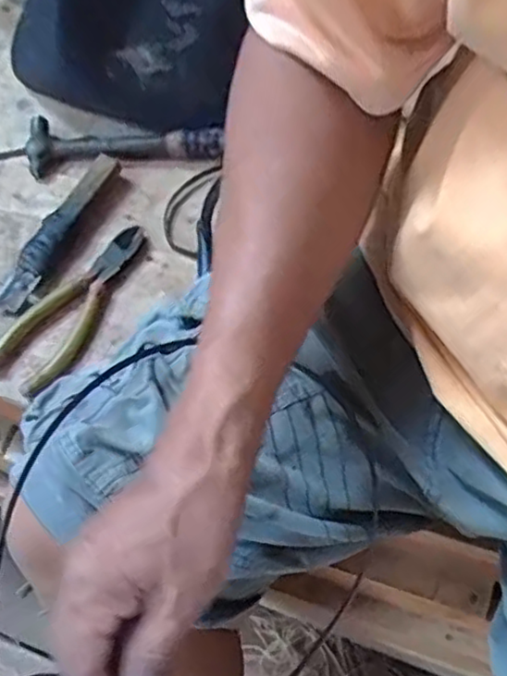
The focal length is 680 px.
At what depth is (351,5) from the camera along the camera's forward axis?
1.035ft

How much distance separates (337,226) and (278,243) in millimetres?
40

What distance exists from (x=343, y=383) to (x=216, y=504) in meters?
0.15

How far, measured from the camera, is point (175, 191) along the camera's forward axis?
623mm

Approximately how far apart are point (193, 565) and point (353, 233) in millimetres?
184

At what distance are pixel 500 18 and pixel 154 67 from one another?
40.7cm

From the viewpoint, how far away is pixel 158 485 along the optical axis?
0.27m

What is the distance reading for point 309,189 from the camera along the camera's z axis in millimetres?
333

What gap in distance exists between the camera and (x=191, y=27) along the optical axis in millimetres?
609

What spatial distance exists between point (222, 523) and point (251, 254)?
124 mm

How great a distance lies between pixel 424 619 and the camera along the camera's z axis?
0.54 m

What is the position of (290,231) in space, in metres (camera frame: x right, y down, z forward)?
(0.016, -0.043, 0.324)

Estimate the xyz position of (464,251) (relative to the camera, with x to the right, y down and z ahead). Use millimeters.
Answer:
(91, -33, 314)

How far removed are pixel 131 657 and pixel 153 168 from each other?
458 mm

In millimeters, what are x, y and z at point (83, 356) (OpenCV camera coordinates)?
(-136, 19, 544)

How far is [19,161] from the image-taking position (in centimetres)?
64.9

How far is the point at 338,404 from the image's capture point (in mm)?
394

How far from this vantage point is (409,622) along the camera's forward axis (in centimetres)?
54.9
